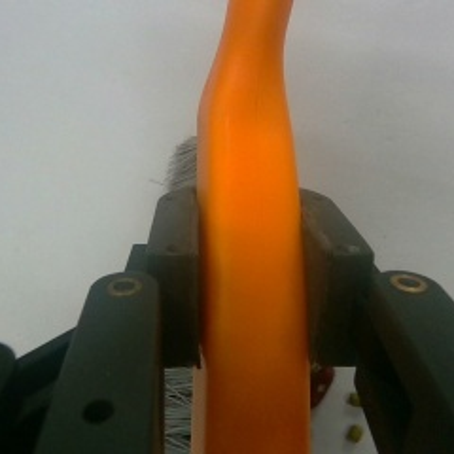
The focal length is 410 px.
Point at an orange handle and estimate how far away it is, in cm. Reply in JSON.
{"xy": [252, 386], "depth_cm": 7.7}
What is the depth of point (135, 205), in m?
0.165
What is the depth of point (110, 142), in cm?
17.7
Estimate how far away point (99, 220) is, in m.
0.167
